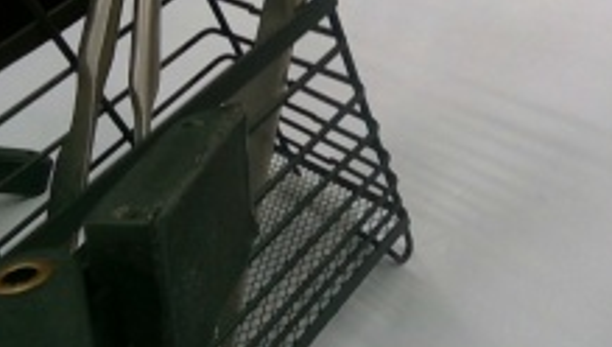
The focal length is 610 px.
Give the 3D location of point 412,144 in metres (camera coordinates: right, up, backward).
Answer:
(0.051, 0.014, -0.287)

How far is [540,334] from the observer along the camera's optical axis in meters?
0.21

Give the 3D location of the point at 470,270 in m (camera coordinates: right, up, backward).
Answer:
(0.065, -0.038, -0.236)

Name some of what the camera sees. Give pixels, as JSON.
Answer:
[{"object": "rack", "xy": [264, 180]}]

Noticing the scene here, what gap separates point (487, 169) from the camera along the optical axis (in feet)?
0.86

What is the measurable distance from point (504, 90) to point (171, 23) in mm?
246

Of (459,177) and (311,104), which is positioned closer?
(459,177)

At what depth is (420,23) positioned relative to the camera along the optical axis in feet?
1.13

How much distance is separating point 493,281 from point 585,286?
34mm

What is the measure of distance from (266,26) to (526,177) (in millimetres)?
152

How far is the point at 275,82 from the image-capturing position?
0.15m

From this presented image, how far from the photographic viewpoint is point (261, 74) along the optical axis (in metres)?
0.15

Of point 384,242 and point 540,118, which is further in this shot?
point 540,118

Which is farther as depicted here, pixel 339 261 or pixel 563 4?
pixel 563 4

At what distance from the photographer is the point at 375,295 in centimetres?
24.3

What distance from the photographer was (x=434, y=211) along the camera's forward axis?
0.26m

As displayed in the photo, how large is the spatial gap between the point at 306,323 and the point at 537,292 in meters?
0.09

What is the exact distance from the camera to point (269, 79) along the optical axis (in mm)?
153
